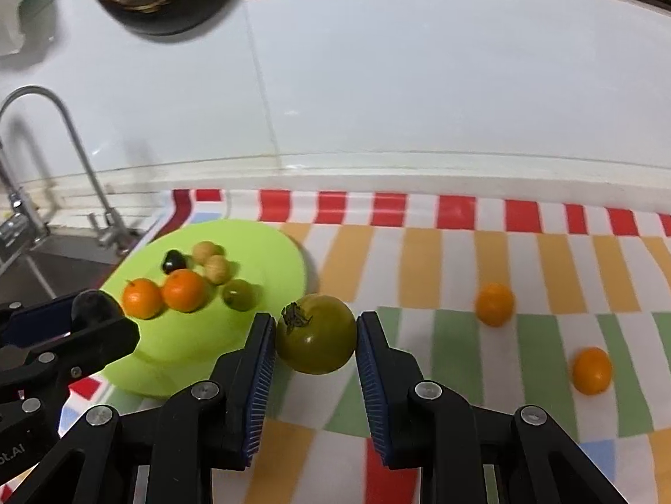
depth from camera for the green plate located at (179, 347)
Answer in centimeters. Roughly 27.4 centimeters.
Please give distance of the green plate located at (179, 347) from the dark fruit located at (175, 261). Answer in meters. I'd say 0.098 meters.
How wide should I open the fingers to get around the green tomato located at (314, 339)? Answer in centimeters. Close to 2.7 centimeters.
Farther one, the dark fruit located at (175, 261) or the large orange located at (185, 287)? Probably the dark fruit.
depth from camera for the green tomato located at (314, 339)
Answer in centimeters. It's about 10.7 centimeters away.
